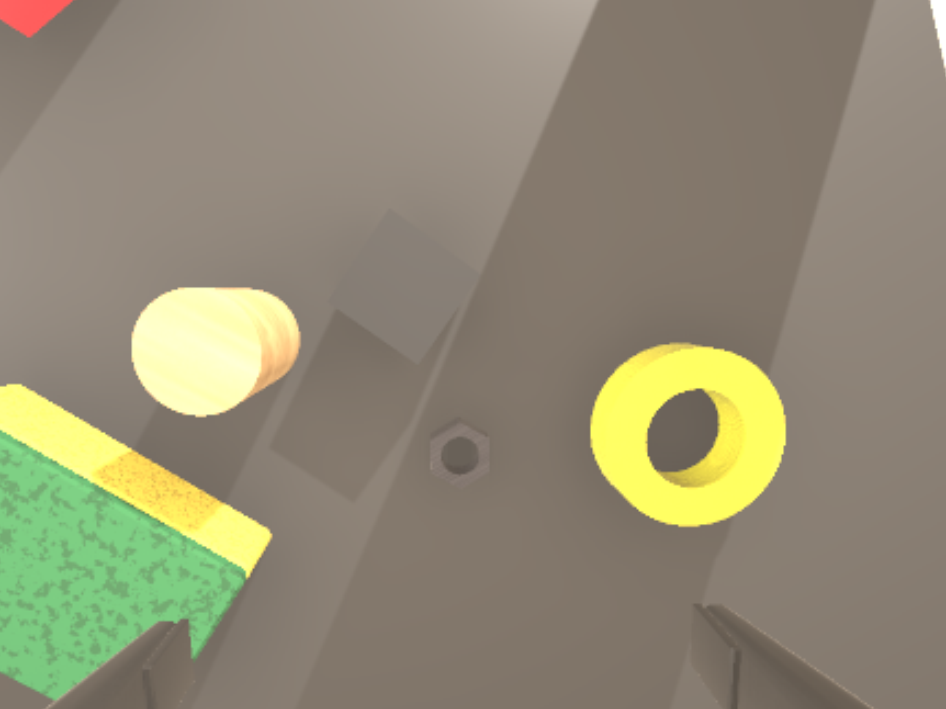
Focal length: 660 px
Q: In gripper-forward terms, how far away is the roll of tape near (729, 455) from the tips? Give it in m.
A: 0.075 meters
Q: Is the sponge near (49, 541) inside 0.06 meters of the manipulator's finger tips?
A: No
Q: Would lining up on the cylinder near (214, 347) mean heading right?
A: No
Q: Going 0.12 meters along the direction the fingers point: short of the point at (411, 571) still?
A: No
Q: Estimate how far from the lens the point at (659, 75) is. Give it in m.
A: 0.206 meters
